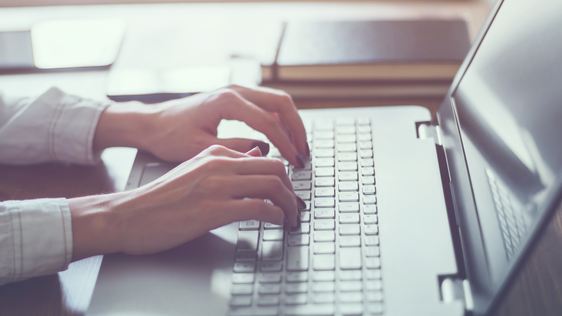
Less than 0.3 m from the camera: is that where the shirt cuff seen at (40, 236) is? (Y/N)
N
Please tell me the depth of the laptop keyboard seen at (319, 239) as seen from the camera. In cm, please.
60.7 cm
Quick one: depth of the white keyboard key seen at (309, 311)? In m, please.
0.538 m
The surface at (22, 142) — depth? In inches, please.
30.2 in
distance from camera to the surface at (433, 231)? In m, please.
0.602 m
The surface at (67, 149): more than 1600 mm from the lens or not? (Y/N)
N
